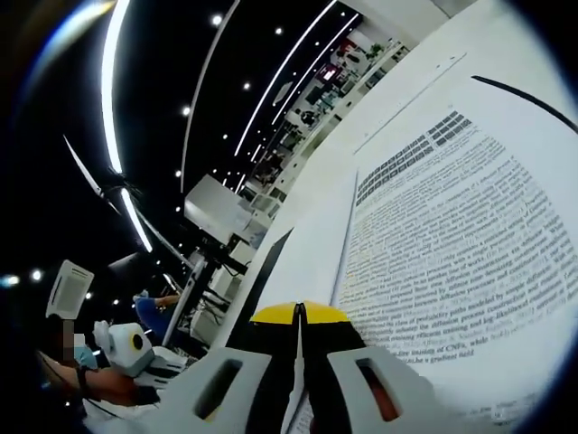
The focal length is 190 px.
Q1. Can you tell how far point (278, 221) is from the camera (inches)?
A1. 25.9 inches

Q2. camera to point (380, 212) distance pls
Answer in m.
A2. 0.158 meters

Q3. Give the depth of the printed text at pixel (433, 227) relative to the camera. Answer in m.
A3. 0.094 meters

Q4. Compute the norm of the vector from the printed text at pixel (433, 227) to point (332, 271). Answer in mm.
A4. 102 millimeters

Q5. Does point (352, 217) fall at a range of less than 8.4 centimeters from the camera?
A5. No

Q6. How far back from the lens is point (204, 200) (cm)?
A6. 432.9 centimeters

